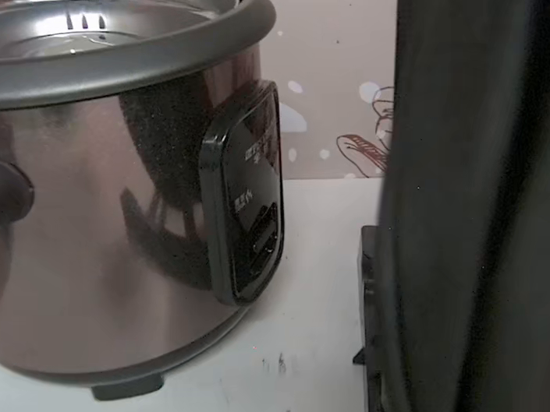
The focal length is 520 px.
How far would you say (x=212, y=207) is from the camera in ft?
0.784

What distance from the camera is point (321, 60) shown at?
0.479m

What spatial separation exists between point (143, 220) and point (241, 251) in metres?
0.055

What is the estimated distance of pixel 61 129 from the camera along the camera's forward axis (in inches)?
7.66

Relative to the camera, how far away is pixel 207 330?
0.885 feet

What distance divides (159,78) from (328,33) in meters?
0.302

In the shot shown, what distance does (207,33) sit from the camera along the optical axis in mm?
215

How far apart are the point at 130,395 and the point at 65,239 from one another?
107 millimetres

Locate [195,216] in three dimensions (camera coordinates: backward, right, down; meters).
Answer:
(-0.239, -0.037, 0.005)

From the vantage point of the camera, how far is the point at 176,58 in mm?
203

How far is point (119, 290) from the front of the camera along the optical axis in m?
0.235

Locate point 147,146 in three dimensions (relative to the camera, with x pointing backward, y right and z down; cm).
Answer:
(-21.3, -5.2, -2.3)

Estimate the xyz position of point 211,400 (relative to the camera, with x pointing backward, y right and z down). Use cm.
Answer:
(-28.1, -3.5, 9.9)

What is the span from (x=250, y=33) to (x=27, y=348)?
0.173m

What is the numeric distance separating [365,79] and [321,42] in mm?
51

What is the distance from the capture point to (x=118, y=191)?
0.705 feet

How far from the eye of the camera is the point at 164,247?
0.236m
